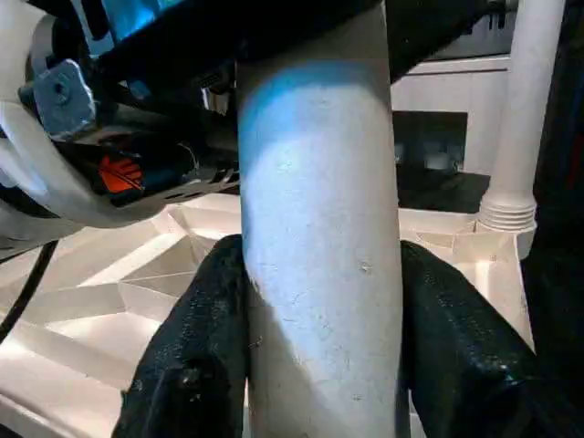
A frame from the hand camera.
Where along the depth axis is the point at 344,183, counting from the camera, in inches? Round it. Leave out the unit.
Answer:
3
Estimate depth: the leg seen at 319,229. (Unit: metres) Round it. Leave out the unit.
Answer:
0.08
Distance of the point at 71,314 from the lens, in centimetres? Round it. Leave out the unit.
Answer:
33
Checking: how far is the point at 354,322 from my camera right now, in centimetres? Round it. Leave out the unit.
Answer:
8
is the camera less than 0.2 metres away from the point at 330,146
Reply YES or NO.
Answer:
YES.
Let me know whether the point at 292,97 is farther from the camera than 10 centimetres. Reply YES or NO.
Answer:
NO.
